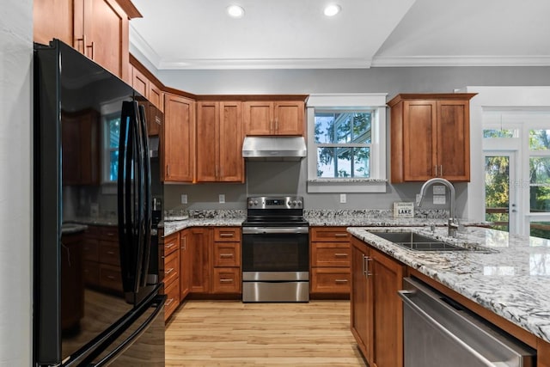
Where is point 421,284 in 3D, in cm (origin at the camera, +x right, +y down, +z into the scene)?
(63, 44, 129)

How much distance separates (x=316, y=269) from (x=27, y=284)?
9.21ft

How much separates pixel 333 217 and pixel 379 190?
2.36ft

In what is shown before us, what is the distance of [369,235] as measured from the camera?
2.01m

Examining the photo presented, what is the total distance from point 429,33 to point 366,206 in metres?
2.13

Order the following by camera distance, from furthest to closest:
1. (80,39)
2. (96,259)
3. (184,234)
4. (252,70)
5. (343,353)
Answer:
(252,70), (184,234), (343,353), (80,39), (96,259)

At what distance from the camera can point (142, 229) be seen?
1307 mm

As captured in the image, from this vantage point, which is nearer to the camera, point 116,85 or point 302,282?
point 116,85

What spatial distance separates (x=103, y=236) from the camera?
1097 millimetres

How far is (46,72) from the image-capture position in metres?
0.91

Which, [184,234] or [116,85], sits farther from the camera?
[184,234]

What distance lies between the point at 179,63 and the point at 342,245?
10.1 feet

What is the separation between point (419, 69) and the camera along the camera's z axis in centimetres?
400

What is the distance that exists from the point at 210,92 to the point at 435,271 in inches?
140

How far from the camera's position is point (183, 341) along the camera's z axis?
2.49 m

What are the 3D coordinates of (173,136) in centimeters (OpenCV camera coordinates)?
(-115, -54, 341)

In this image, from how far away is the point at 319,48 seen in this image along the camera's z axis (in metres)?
3.56

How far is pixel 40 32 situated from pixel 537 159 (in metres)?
5.55

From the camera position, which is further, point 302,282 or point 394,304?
point 302,282

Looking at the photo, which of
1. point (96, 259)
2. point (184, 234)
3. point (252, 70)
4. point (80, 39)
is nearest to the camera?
point (96, 259)

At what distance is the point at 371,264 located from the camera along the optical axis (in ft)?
6.07

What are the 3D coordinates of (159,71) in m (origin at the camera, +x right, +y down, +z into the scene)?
(-1.52, -1.47, 3.95)

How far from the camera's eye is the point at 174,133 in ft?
11.2
